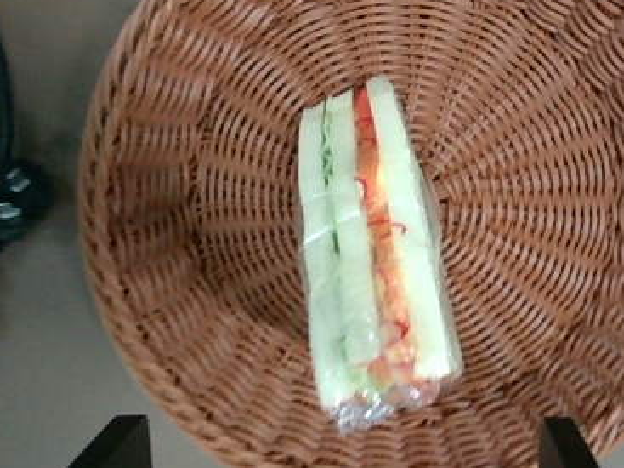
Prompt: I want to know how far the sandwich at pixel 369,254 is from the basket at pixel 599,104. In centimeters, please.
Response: 15.1 cm

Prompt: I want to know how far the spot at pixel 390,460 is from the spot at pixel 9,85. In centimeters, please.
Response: 27.3 cm

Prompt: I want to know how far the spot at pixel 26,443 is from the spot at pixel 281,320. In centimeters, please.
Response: 16.6 cm

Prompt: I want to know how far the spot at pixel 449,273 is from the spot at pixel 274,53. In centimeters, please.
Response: 14.0 cm

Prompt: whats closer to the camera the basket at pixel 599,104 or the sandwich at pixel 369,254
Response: the sandwich

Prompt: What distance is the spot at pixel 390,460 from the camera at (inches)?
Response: 12.8 in

